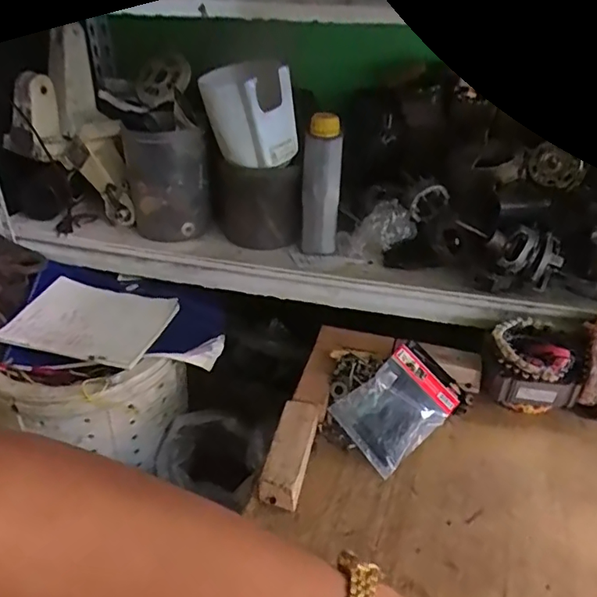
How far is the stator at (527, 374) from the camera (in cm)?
67.1
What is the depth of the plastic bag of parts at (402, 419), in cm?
63.9
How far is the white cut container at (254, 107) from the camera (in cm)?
76.4
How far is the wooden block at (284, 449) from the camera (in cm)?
58.4
